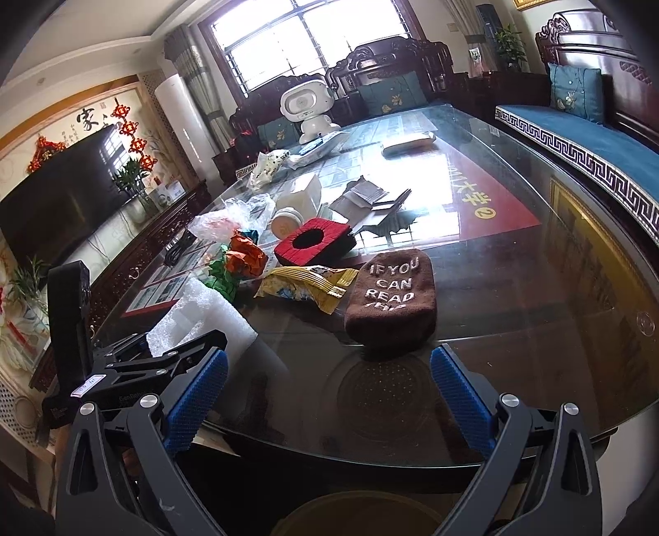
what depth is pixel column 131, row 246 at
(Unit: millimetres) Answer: It's 1298 millimetres away.
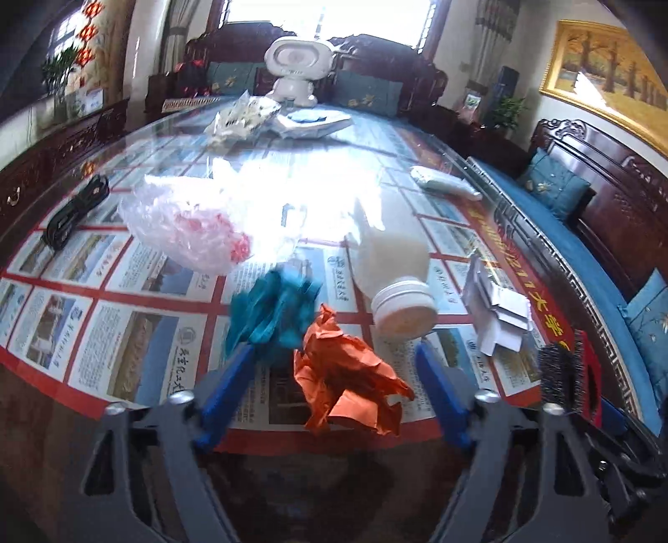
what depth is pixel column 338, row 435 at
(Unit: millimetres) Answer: It's 120 millimetres away.
